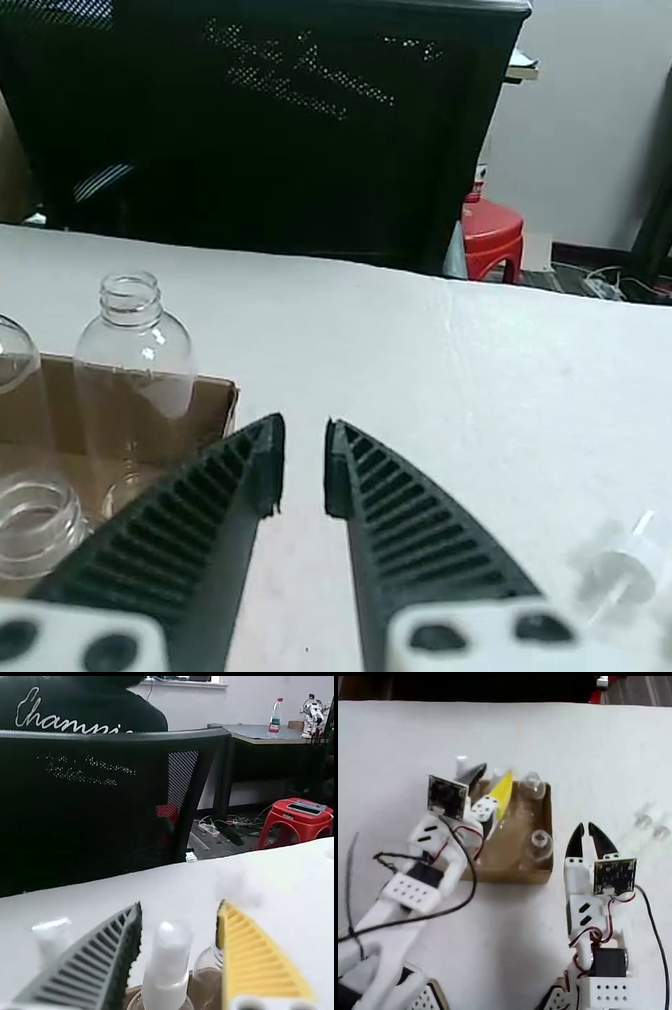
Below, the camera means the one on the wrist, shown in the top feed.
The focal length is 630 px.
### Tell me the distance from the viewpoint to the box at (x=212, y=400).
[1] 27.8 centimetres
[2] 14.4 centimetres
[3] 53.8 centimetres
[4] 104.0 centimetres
1

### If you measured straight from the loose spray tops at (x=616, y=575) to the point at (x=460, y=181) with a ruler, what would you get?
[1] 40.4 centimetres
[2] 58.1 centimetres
1

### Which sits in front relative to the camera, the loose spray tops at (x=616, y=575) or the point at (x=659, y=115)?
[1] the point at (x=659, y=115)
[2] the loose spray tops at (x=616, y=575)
2

